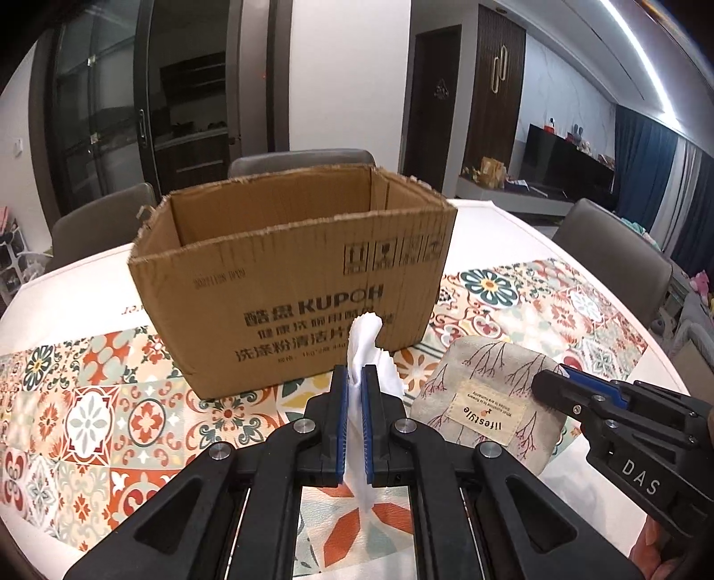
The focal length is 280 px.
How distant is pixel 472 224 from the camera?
55.1 centimetres

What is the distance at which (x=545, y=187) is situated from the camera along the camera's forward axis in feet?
8.125

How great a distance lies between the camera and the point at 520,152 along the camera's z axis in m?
2.272

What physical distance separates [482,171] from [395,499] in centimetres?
268.5

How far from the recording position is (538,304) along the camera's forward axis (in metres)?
0.349

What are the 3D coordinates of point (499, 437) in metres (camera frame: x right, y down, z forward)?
(0.087, 0.080, 0.134)

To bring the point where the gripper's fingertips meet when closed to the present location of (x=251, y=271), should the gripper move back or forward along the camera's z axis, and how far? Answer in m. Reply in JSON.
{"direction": "forward", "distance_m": 0.024}

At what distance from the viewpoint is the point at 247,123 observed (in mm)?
1164

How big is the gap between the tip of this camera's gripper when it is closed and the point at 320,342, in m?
0.093

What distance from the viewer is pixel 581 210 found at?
523 millimetres

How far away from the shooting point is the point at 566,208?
2475 millimetres

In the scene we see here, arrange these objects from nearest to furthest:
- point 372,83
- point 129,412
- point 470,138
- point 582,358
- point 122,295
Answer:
1. point 129,412
2. point 582,358
3. point 122,295
4. point 372,83
5. point 470,138

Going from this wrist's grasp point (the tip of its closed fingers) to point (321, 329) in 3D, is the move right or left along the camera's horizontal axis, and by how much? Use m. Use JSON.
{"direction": "left", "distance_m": 0.025}

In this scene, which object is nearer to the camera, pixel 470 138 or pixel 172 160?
pixel 470 138

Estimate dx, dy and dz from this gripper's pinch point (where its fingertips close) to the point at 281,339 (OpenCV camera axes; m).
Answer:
(-0.054, -0.008, 0.069)

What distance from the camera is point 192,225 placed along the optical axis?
244mm

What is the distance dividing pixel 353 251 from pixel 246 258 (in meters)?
0.067

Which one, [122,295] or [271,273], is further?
[122,295]

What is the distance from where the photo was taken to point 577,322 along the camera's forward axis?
322 mm

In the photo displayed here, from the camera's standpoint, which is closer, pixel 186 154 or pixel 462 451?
pixel 462 451

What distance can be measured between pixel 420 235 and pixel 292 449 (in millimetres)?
163

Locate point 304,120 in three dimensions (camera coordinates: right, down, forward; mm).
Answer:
(-234, -870, 1082)

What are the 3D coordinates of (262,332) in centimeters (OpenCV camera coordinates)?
(-6.5, 2.1, 18.8)

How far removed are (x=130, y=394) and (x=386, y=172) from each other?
0.365 metres

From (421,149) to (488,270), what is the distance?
3146mm

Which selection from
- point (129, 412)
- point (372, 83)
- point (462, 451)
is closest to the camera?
point (462, 451)

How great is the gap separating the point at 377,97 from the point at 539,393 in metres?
1.445
